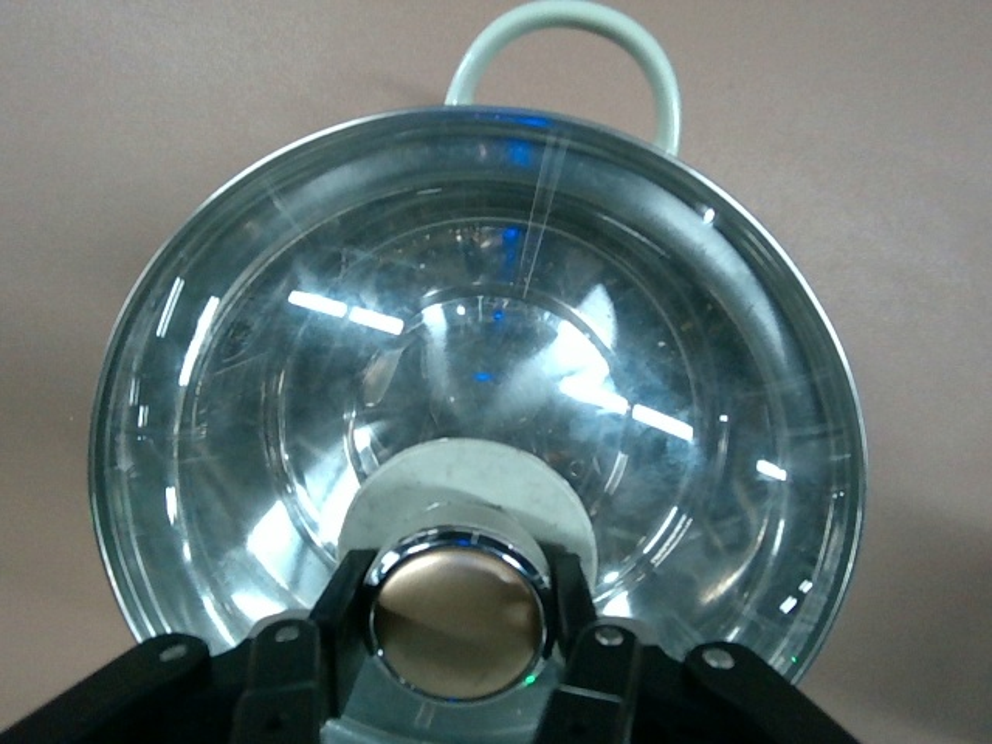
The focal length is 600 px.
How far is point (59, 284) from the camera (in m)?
0.31
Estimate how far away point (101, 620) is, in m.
0.35
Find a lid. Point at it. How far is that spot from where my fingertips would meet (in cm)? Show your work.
Where the fingertips would meet: at (463, 605), depth ≈ 16.4 cm
Lid: at (521, 279), depth ≈ 21.7 cm
Forward = object depth − fingertip depth = 21.7 − 16.4 = 5.3 cm
Right of the fingertips ≈ 1.8 cm
Down from the fingertips ≈ -9.8 cm
Straight-line distance = √(forward² + right² + down²) = √(5.3² + 1.8² + (-9.8)²) = 11.3 cm
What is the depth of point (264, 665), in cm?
10.5
